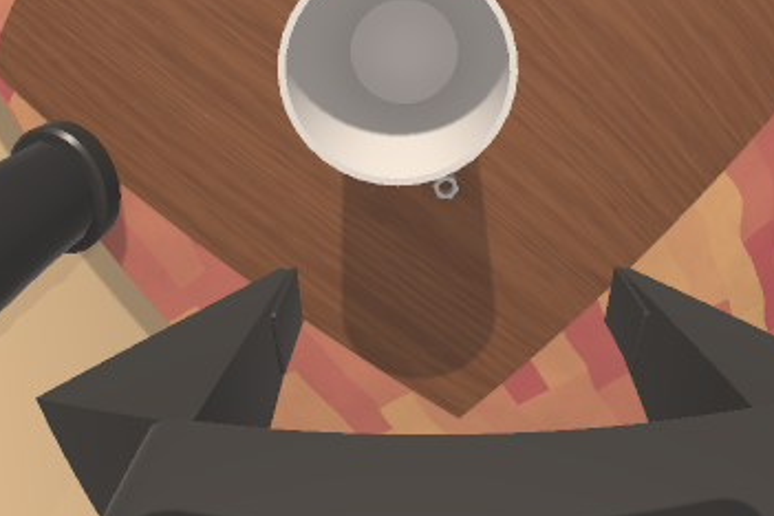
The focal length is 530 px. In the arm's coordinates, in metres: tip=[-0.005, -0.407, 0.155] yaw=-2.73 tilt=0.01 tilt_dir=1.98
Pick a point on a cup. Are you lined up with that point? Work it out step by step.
Cup: pixel (398, 67)
Where the gripper would land: (438, 137)
Gap right in the picture ~ -0.022 m
Gap up in the picture ~ 0.040 m
Picture right, in the arm's axes = (cos(yaw), sin(yaw)) = (cos(-2.73), sin(-2.73)) = (-0.916, -0.400)
Picture up, in the arm's axes = (-sin(yaw), cos(yaw)) = (0.400, -0.916)
Move = gap right * picture right + gap up * picture up = -0.022 * (-0.916, -0.400) + 0.040 * (0.400, -0.916) = (0.036, -0.028) m
New position = tip + move = (-0.005, -0.407) + (0.036, -0.028) = (0.031, -0.435) m
Distance to move = sqrt(0.036**2 + (-0.028)**2) = 0.046 m
Lined up (within 0.02 m)? 0.046 >= 0.02, so no
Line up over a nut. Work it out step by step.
Nut: pixel (446, 192)
Where the gripper would land: (438, 137)
Gap right in the picture ~ 0.005 m
Gap up in the picture ~ -0.033 m
Picture right, in the arm's axes = (cos(yaw), sin(yaw)) = (cos(-2.73), sin(-2.73)) = (-0.916, -0.400)
Picture up, in the arm's axes = (-sin(yaw), cos(yaw)) = (0.400, -0.916)
Move = gap right * picture right + gap up * picture up = 0.005 * (-0.916, -0.400) + (-0.033) * (0.400, -0.916) = (-0.018, 0.028) m
New position = tip + move = (-0.005, -0.407) + (-0.018, 0.028) = (-0.023, -0.379) m
Distance to move = sqrt((-0.018)**2 + 0.028**2) = 0.033 m
Lined up before moving (within 0.02 m)? 0.033 >= 0.02, so no
